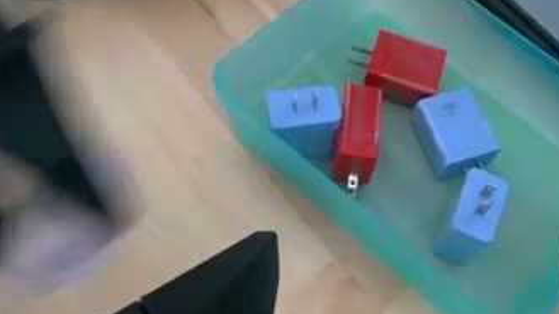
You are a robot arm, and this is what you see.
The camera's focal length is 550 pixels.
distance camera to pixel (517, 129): 41.5 cm
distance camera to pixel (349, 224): 36.4 cm
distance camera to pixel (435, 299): 34.1 cm
